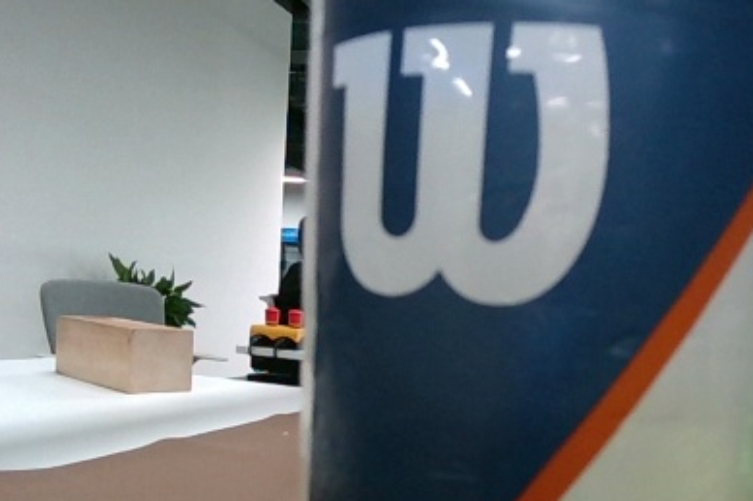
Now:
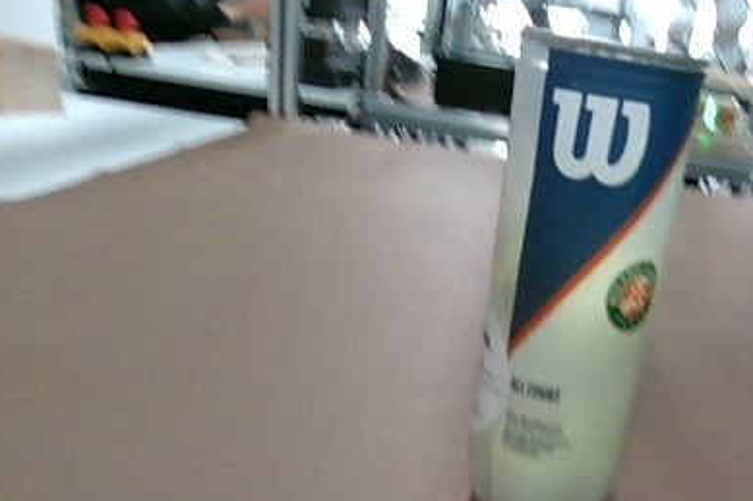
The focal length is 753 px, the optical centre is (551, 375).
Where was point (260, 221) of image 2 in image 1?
[298, 489]
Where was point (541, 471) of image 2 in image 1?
out of view
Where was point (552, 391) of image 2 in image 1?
out of view
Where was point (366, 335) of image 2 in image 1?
out of view
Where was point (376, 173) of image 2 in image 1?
hidden
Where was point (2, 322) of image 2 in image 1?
out of view
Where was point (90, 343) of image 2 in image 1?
out of view
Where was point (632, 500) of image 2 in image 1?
out of view
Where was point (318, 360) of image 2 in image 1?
out of view
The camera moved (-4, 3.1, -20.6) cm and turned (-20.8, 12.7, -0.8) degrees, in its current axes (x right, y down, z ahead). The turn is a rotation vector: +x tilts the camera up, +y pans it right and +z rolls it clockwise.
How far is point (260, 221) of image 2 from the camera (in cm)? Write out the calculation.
Same point in image 1: (298, 489)
Lens distortion: small
With the camera's turn undone = (298, 489) rotated by (20.8, -12.7, 0.8) degrees = (87, 203)
Disparity in x = 87 - 260 = -173 px
Pixels from centre = 87 - 551 = -464 px
Depth = (focal length * move right - pixels from centre * move ahead) / disparity = (753 * (-4) - (-464) * (-20.6)) / (-173) = (-3012 - 9558.4) / (-173) = -12570.4 / (-173) = 72.7 cm
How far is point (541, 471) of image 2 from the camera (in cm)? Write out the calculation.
Same point in image 1: out of view, so can't triangulate
Depth by eye ≈ 33.4 cm
